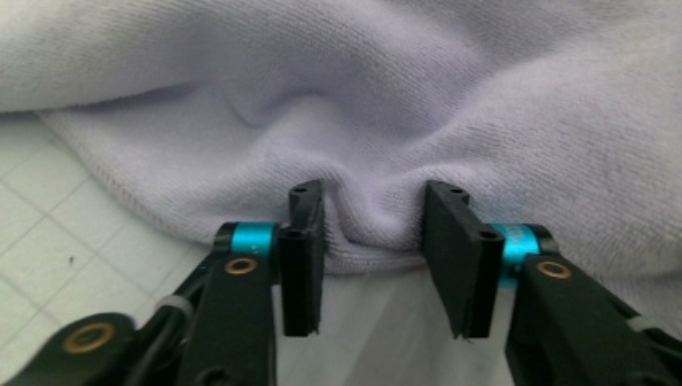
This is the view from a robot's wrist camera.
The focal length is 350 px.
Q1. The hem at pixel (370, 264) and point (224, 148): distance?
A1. Approximately 2.2 inches

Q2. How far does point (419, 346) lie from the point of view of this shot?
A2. Approximately 3.9 inches

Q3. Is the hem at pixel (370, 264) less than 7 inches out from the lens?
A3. Yes

